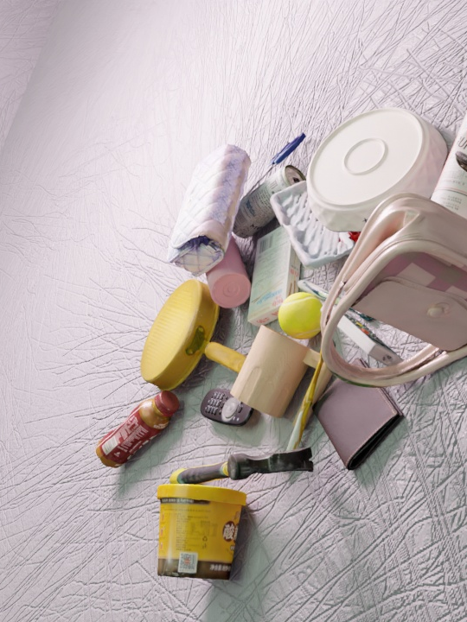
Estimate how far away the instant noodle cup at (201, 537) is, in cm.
103.8
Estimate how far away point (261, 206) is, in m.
1.271
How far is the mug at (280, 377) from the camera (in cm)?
107.1
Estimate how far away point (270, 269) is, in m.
1.210
